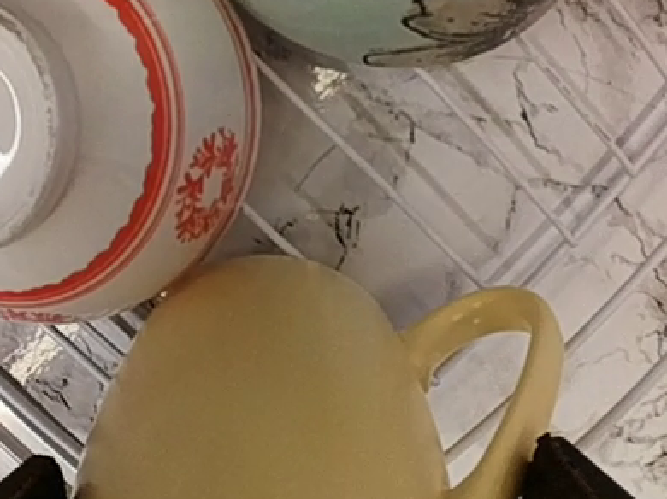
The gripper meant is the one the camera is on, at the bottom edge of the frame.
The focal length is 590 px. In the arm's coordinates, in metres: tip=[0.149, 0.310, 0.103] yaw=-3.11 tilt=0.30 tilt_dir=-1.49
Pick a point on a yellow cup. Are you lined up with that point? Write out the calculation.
Yellow cup: pixel (265, 469)
Spot straight below the gripper: (291, 309)
Offset right in the image ≈ -0.002 m
Offset up in the image ≈ 0.016 m (measured in the arm's xy plane; from this camera angle, the point appears below the landing spot)
Image right, in the arm's axes = (cos(yaw), sin(yaw)) = (cos(-3.11), sin(-3.11)) = (-1.000, -0.032)
Image up, in the arm's axes = (-sin(yaw), cos(yaw)) = (0.032, -1.000)
Move = offset right × image right + offset up × image up = -0.002 × (-1.000, -0.032) + 0.016 × (0.032, -1.000) = (0.003, -0.016) m
Goal = tip + move = (0.149, 0.310) + (0.003, -0.016) = (0.152, 0.294) m
Distance to move = √(0.003² + (-0.016)²) = 0.016 m
Lined up (within 0.02 m)? 0.016 < 0.02, so yes
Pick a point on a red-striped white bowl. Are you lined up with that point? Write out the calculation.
Red-striped white bowl: pixel (55, 98)
Spot straight below the gripper: (291, 309)
Offset right in the image ≈ -0.037 m
Offset up in the image ≈ 0.067 m
Image right, in the arm's axes = (cos(yaw), sin(yaw)) = (cos(-3.11), sin(-3.11)) = (-1.000, -0.032)
Image up, in the arm's axes = (-sin(yaw), cos(yaw)) = (0.032, -1.000)
Move = offset right × image right + offset up × image up = -0.037 × (-1.000, -0.032) + 0.067 × (0.032, -1.000) = (0.039, -0.066) m
Goal = tip + move = (0.149, 0.310) + (0.039, -0.066) = (0.188, 0.244) m
Distance to move = √(0.039² + (-0.066)²) = 0.077 m
Lined up (within 0.02 m)? 0.077 ≥ 0.02, so no
